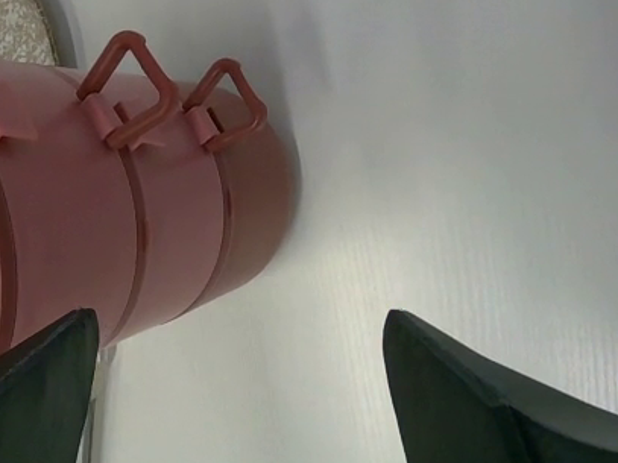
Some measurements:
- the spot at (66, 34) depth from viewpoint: 17.9 inches
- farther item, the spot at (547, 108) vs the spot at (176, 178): the spot at (547, 108)
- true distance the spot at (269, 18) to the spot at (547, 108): 6.9 inches
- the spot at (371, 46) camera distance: 14.1 inches
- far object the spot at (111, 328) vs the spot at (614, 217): the spot at (614, 217)
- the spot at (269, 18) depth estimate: 15.0 inches
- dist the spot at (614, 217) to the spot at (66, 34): 15.8 inches
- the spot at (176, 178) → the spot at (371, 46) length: 6.2 inches
